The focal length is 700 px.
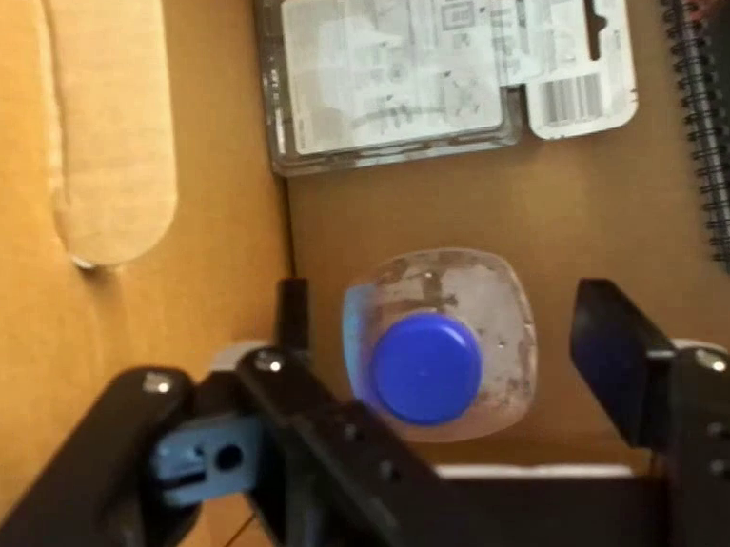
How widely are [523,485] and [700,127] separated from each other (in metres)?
0.289

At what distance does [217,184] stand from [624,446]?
227 millimetres

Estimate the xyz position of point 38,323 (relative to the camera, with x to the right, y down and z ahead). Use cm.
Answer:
(-7.6, 1.2, 15.8)

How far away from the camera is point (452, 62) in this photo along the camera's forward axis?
1.103 ft

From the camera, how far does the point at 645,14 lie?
338 millimetres

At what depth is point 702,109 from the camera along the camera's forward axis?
332mm

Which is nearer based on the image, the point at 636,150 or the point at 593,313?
the point at 593,313

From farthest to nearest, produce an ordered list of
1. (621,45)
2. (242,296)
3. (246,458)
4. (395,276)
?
(621,45), (242,296), (395,276), (246,458)

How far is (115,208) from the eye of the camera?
0.176 m

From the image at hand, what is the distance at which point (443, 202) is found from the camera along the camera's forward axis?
35.9cm

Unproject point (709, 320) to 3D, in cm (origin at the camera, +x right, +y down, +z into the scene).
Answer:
(16.2, 2.2, 34.3)

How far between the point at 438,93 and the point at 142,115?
192mm

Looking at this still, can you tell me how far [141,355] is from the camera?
0.203 meters

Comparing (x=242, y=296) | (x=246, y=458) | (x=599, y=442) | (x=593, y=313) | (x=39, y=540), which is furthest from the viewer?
(x=599, y=442)

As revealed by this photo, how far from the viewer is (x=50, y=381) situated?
16.0cm

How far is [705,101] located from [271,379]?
0.954 ft

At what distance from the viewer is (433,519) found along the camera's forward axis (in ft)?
0.256

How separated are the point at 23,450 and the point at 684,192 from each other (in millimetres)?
306

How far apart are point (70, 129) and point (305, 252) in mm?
204

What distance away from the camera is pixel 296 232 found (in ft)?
1.218

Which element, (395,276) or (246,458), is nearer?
(246,458)

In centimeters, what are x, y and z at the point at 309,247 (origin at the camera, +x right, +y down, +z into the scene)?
(-3.0, -1.4, 37.1)

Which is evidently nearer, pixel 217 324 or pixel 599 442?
pixel 217 324
